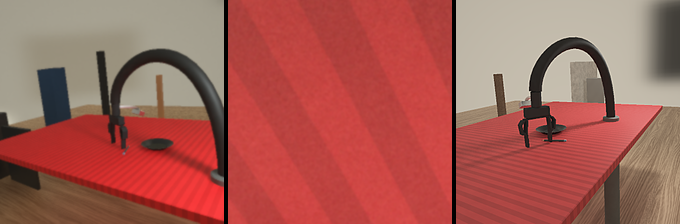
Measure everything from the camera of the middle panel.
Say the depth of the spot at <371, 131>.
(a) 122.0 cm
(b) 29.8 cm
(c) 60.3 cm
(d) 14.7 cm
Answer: (d) 14.7 cm
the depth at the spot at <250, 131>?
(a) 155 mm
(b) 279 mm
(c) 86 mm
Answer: (a) 155 mm
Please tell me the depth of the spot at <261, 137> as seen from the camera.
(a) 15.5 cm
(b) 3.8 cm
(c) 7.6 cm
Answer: (a) 15.5 cm
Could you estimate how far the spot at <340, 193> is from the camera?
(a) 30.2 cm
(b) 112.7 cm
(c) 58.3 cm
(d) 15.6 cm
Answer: (d) 15.6 cm
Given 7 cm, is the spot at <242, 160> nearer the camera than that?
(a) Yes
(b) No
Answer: (b) No
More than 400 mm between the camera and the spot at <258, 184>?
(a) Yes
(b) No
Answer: (b) No
